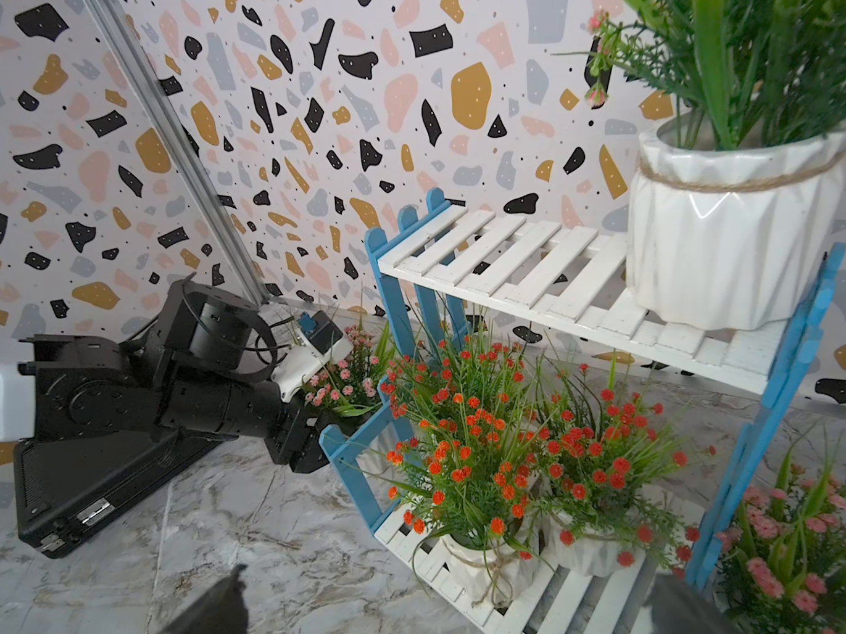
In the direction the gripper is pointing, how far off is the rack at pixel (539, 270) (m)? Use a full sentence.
To be level with the rack at pixel (539, 270), the gripper must still advance 0.22 m.
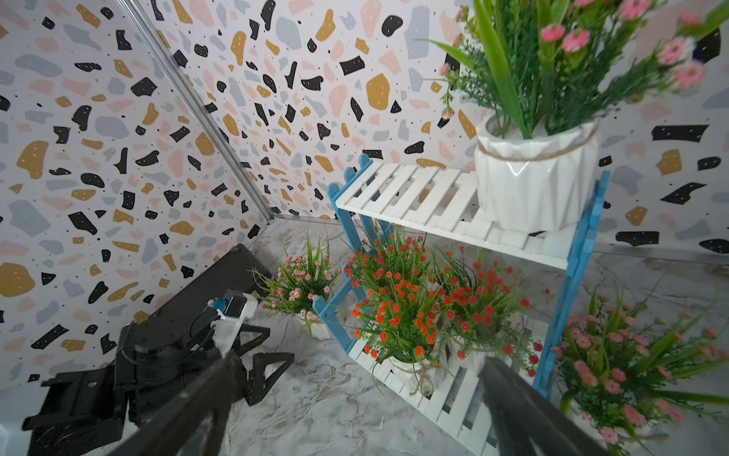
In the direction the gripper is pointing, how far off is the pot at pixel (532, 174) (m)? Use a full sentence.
To be level with the pot at pixel (532, 174), the gripper must still advance 0.13 m.
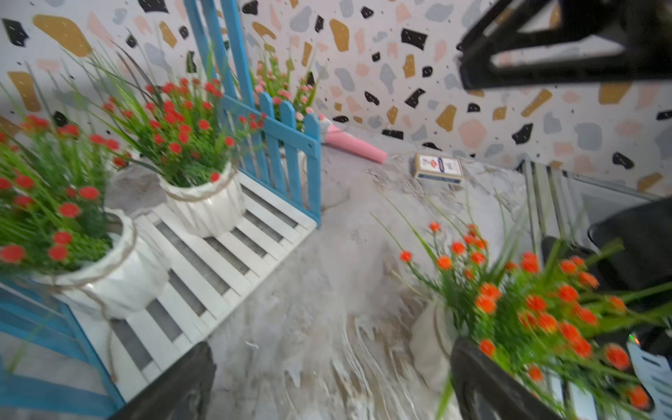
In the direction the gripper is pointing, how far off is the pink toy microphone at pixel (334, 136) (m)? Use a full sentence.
To be level with the pink toy microphone at pixel (334, 136), the gripper must still advance 0.44 m.
